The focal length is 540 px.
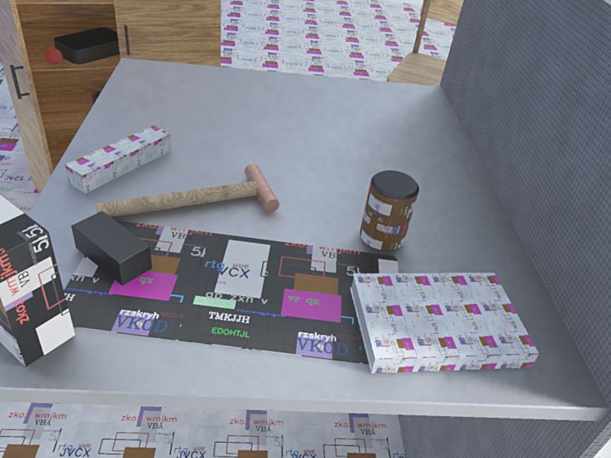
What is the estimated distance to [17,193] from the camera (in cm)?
219.0

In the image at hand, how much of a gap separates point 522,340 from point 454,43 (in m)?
0.853

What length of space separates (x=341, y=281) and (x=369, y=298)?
7.3 cm

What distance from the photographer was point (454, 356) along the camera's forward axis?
0.666m

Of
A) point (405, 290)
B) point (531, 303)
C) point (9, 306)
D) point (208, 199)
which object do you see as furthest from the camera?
point (208, 199)

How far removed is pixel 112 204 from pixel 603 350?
0.722 meters

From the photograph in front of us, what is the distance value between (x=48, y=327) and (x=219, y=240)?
0.281 meters

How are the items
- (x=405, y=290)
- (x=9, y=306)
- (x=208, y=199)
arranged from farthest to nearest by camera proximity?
(x=208, y=199), (x=405, y=290), (x=9, y=306)

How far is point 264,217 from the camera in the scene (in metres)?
0.887

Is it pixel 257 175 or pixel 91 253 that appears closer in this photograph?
pixel 91 253

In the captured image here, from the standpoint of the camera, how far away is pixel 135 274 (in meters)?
0.744

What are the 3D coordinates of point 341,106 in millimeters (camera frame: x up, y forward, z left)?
(283, 1236, -84)

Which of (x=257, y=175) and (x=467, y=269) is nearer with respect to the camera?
(x=467, y=269)

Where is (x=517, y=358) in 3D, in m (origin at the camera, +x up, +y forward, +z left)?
(-0.165, 0.684, -0.270)

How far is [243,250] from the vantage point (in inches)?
32.15

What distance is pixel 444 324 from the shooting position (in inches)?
27.74

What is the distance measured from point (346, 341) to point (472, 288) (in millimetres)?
205

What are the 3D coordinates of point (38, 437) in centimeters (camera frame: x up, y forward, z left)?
(-55.1, 141.9, 70.6)

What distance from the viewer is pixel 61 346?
2.135ft

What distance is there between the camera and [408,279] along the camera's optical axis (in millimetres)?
764

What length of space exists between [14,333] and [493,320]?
0.587 meters

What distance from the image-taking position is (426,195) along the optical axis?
991mm

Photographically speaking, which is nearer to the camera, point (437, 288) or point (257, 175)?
point (437, 288)
